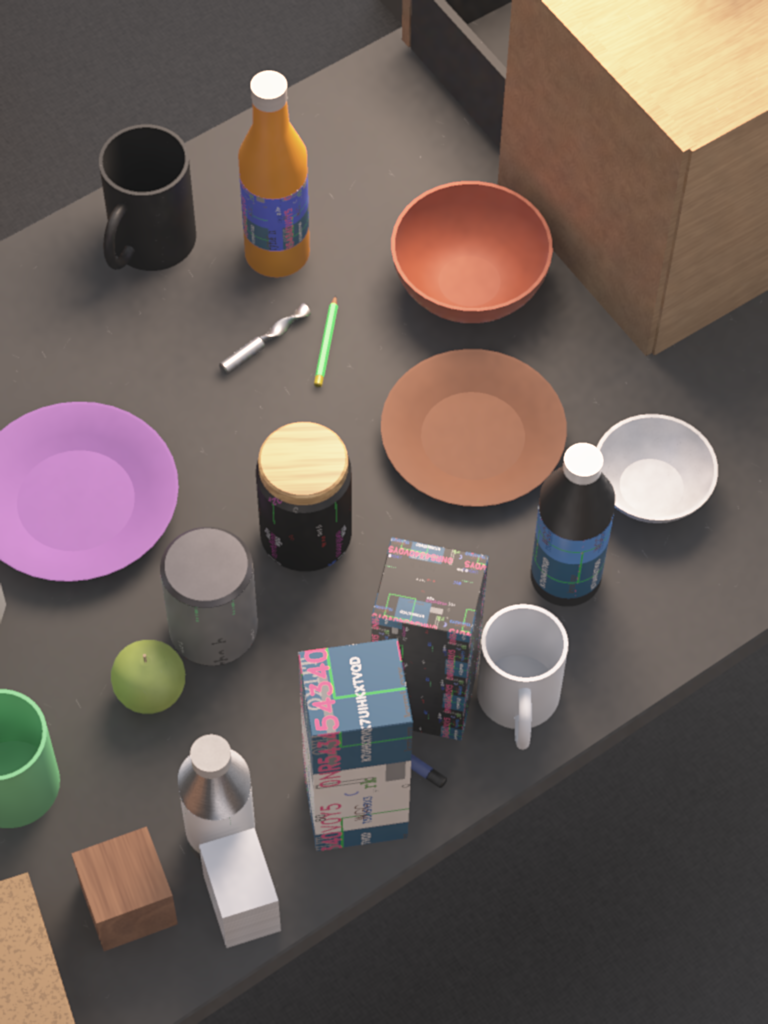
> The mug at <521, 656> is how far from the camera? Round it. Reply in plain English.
Depth: 2.0 metres.
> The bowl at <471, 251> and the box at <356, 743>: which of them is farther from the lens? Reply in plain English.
That's the bowl.
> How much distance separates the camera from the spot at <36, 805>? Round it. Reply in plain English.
Approximately 1.9 metres.
